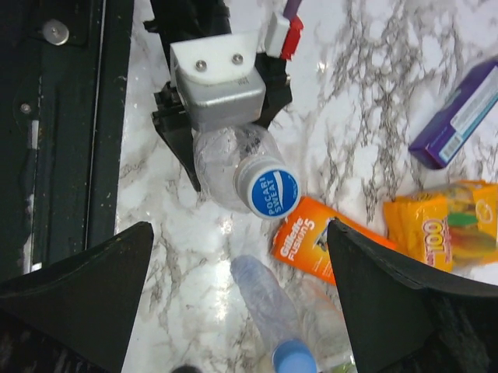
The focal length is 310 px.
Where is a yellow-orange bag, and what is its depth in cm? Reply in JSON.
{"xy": [443, 227], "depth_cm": 43.2}
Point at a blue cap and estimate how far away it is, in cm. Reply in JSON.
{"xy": [292, 357], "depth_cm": 23.8}
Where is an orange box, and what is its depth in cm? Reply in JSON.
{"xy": [299, 241], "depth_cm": 44.1}
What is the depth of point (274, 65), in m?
0.165
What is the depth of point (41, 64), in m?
0.376
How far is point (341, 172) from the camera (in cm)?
47.1
